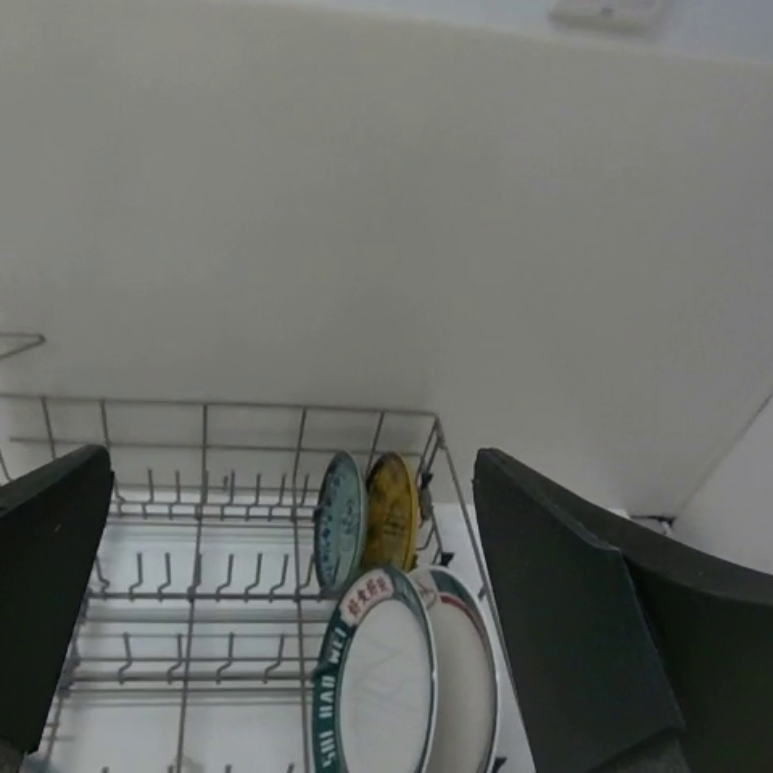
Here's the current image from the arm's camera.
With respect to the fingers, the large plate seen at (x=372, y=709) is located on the right.
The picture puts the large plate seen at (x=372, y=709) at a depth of 514 millimetres.
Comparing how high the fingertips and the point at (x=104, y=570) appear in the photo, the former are higher.
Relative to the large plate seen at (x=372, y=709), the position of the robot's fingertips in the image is higher.
